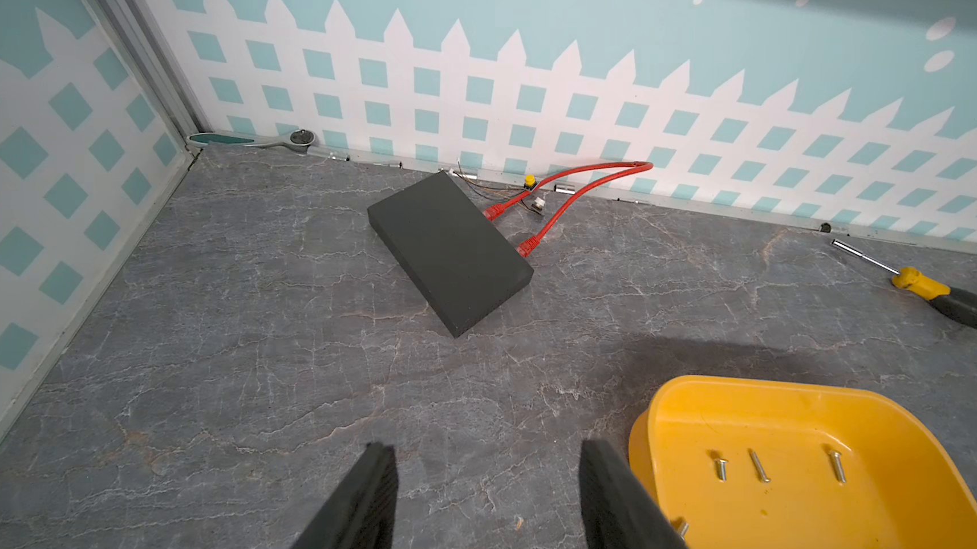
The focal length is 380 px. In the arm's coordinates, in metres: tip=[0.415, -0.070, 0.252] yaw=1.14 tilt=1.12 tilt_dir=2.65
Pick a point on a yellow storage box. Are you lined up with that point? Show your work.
Yellow storage box: pixel (789, 391)
Going straight down, the gripper lands at: (443, 527)
Offset right in the image: about 0.277 m
Offset up in the image: about 0.084 m
Image right, in the arm's axes = (cos(yaw), sin(yaw)) = (cos(1.14), sin(1.14)) = (0.418, 0.909)
Image up, in the arm's axes = (-sin(yaw), cos(yaw)) = (-0.909, 0.418)
Move = offset right * image right + offset up * image up = 0.277 * (0.418, 0.909) + 0.084 * (-0.909, 0.418) = (0.039, 0.287) m
Target = tip + move = (0.415, -0.070) + (0.039, 0.287) = (0.454, 0.217) m
Length of the move = sqrt(0.039^2 + 0.287^2) = 0.290 m
Lined up (within 0.02 m)? 0.290 >= 0.02, so no
